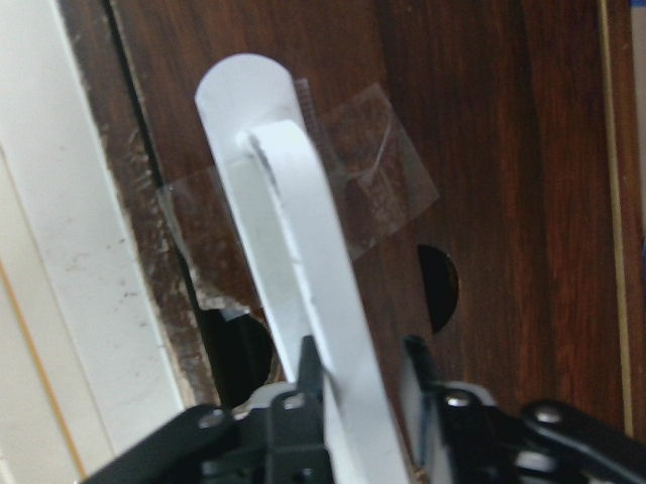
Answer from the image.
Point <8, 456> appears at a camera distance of 0.157m.
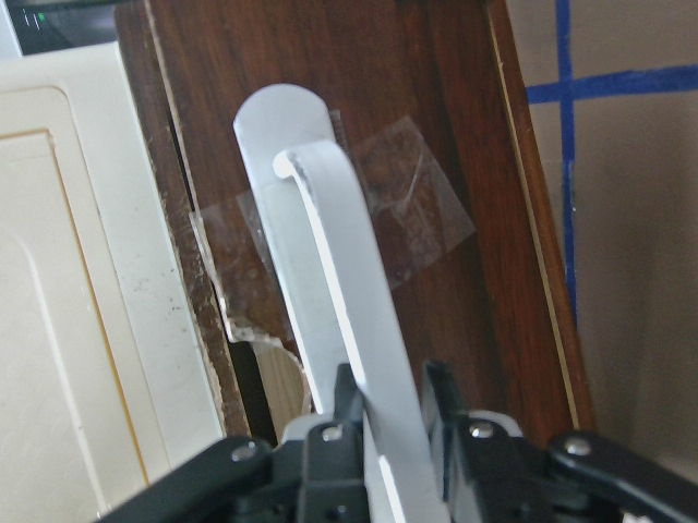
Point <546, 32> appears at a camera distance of 0.265m.
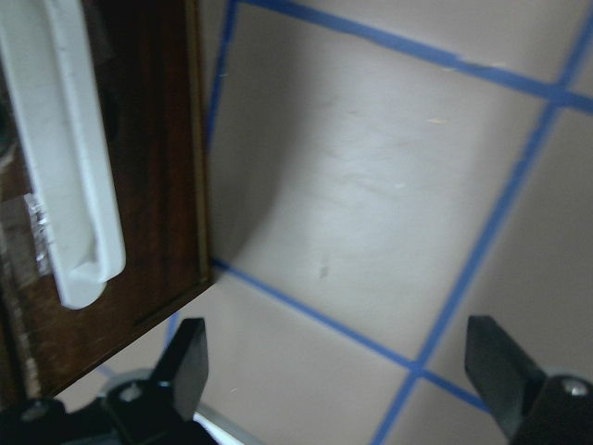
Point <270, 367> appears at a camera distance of 0.436m.
